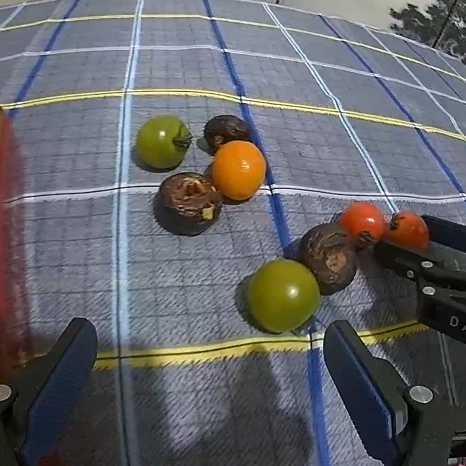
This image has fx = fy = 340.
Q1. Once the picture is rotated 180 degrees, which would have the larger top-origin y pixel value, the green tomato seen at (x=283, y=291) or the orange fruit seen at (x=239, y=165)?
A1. the orange fruit

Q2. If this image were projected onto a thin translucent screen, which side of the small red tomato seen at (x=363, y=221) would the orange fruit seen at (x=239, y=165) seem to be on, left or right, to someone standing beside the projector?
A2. left

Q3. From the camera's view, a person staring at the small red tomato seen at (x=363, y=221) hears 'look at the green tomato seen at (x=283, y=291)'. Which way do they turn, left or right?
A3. left

